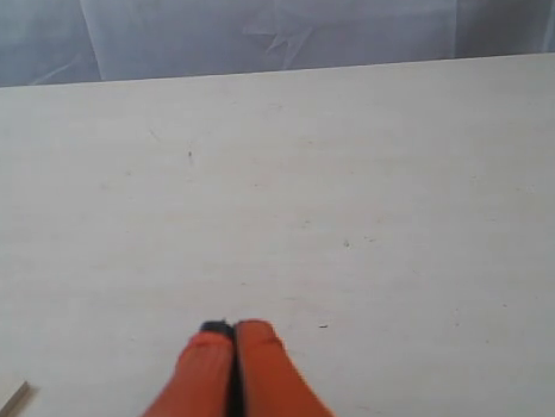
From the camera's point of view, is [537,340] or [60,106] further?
[60,106]

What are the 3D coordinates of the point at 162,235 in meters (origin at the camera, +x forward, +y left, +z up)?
(0.434, 0.086, -0.020)

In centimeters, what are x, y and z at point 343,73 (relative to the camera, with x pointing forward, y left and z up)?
(66.0, -7.3, 15.0)

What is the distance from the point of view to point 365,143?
531 millimetres

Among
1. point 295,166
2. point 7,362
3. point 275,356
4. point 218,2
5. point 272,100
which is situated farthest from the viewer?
point 218,2

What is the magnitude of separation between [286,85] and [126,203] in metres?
0.252

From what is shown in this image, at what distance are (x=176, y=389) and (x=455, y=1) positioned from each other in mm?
743

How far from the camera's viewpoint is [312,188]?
47.5cm

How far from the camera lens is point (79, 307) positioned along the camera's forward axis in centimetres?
37.5

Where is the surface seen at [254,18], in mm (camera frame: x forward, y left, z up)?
(750, 30, 242)

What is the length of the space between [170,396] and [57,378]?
0.279 m

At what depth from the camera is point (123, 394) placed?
0.319m

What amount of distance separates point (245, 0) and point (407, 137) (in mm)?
322

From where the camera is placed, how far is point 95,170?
1.688 feet

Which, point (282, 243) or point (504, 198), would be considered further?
point (504, 198)

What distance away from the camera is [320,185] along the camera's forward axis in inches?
18.88

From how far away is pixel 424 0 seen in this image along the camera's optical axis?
736 mm

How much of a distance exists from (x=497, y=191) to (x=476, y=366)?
17.6 centimetres

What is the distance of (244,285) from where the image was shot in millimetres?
387

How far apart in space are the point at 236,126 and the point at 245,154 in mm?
54

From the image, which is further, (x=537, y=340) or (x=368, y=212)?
(x=368, y=212)

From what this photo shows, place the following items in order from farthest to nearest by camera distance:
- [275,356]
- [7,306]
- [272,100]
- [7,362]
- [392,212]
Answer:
[272,100] > [392,212] > [7,306] > [7,362] > [275,356]

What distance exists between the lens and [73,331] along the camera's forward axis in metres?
0.359
